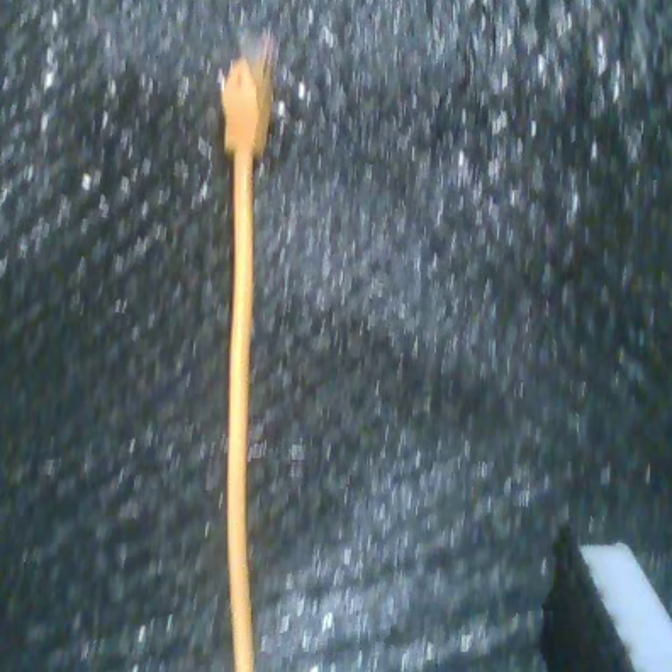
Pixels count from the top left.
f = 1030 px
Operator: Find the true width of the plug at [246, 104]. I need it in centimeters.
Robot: Approximately 1.6 cm
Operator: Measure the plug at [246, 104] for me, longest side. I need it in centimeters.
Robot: Approximately 3.6 cm
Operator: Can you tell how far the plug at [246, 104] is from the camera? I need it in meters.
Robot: Approximately 0.340 m
